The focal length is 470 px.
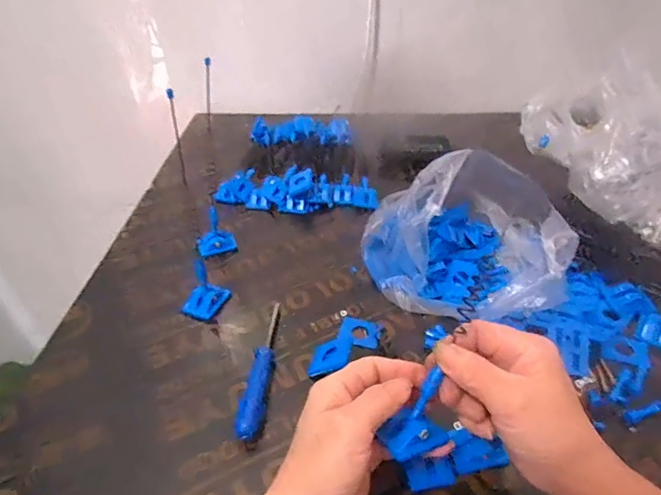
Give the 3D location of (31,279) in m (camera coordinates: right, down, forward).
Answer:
(-0.843, 0.090, 1.317)

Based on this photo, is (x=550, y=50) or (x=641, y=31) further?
(x=550, y=50)

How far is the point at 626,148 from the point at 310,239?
1.262 feet

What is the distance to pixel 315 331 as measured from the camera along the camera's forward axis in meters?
0.480

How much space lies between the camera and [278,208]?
64.8 cm

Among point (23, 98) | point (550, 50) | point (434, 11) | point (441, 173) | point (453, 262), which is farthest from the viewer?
point (23, 98)

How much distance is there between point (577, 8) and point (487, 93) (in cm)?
19.4

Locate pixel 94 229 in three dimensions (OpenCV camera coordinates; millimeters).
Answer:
(-697, -54, 1380)

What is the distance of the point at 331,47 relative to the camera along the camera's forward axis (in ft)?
2.914

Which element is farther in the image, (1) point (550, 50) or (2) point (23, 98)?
(2) point (23, 98)

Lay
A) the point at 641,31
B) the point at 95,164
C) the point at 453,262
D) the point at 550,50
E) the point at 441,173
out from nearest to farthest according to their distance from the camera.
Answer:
the point at 441,173 → the point at 453,262 → the point at 641,31 → the point at 550,50 → the point at 95,164

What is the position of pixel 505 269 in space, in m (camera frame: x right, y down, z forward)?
(0.195, 0.025, 0.522)

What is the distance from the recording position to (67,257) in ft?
4.407

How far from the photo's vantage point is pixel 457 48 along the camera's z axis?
0.844 meters

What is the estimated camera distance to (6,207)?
47.51 inches

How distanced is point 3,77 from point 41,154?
8.17 inches

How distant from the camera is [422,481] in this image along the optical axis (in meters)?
0.353

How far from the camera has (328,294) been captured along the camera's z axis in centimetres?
52.1

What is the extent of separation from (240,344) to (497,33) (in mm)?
674

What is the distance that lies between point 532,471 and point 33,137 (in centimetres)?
128.0

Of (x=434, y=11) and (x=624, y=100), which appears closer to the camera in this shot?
(x=624, y=100)

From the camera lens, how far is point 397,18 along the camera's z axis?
33.43 inches

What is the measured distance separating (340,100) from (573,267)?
57.3cm
